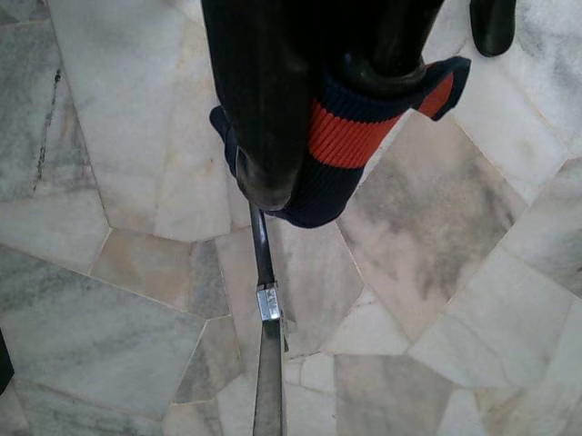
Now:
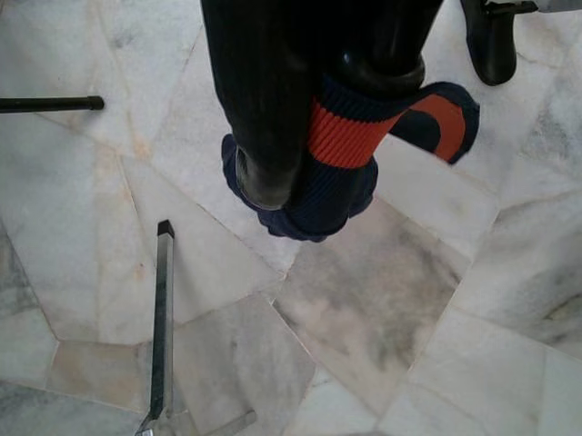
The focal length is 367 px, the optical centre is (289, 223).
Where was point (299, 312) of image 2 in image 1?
[360, 231]
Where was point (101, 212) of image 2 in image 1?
[179, 97]
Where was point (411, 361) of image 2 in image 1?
[452, 293]
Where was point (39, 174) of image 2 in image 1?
[118, 45]
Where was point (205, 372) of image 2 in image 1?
[257, 279]
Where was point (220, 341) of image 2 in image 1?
[277, 249]
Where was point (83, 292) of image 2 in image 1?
[145, 180]
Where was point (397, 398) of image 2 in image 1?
[432, 327]
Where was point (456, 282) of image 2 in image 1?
[510, 223]
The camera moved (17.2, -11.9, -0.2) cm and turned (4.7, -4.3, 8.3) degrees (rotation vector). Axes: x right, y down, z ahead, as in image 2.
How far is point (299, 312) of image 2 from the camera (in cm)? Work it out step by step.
Same point in image 1: (360, 231)
Lens distortion: small
Without the rotation = (360, 231) rotated by (-4.7, 4.3, -8.3) degrees = (392, 249)
Parallax in x = 392 - 299 = 93 px
Pixels from centre = 392 - 289 = 103 px
Depth = (focal length * move right - pixels from centre * move ahead) / parallax = (367 * 17.2 - 103 * (-0.2)) / 93 = (6312.4 - (-20.6)) / 93 = 6333 / 93 = 68.1 cm
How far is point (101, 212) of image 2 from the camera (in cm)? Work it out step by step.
Same point in image 1: (179, 97)
Lens distortion: small
Without the rotation = (179, 97) rotated by (-4.7, 4.3, -8.3) degrees = (196, 146)
Parallax in x = 196 - 101 = 95 px
Pixels from centre = 196 - 289 = -93 px
Depth = (focal length * move right - pixels from centre * move ahead) / parallax = (367 * 17.2 - (-93) * (-0.2)) / 95 = (6312.4 - 18.6) / 95 = 6293.8 / 95 = 66.3 cm
